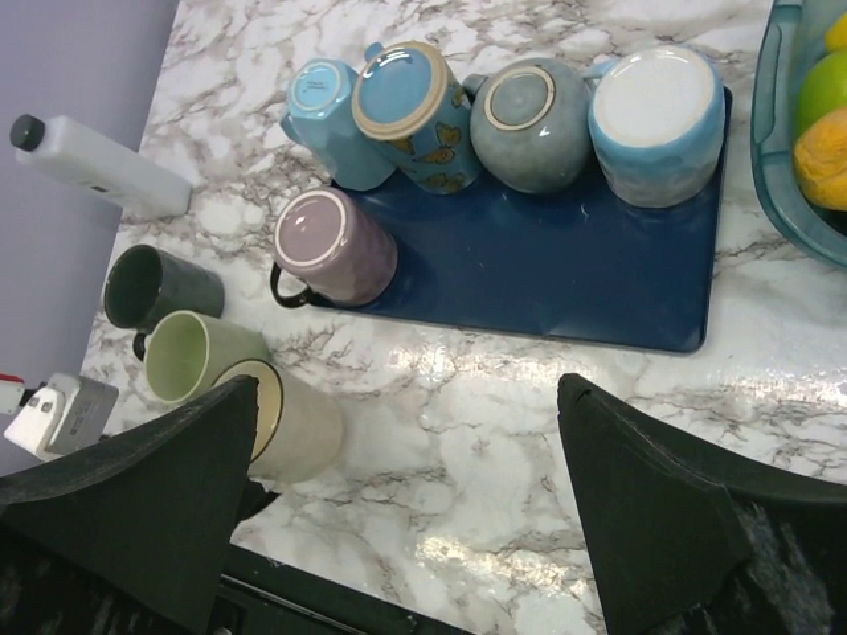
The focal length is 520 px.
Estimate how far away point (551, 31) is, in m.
0.486
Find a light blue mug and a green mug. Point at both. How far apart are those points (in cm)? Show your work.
Light blue mug: pixel (657, 113), depth ~ 33.3 cm
Green mug: pixel (192, 347), depth ~ 52.8 cm
Gap across the image ~ 42.0 cm
Depth gap = 52.8 - 33.3 = 19.5 cm
Distance = sqrt(gap across the image**2 + depth gap**2) = sqrt(42.0**2 + 19.5**2) = 46.3 cm
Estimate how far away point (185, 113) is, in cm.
70.1
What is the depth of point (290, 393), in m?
0.399
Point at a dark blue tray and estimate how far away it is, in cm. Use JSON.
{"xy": [577, 263], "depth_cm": 42.8}
